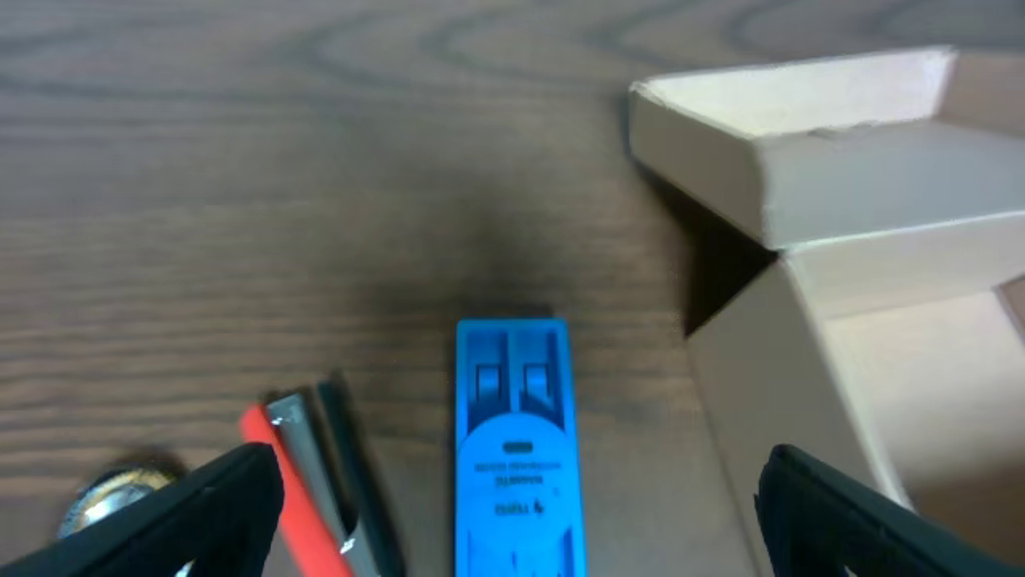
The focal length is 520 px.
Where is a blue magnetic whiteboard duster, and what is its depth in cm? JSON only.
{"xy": [518, 464], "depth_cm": 21.7}
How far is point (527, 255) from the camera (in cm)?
28.4
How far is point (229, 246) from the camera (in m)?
0.28
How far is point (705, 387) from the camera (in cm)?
25.4
